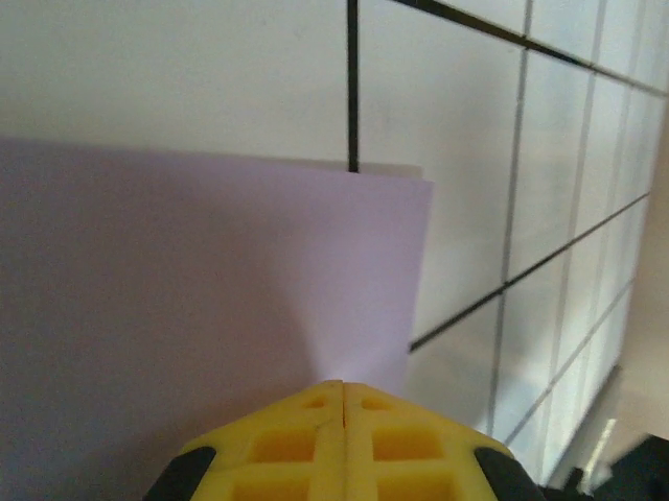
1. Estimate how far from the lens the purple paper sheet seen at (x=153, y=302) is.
~70 millimeters
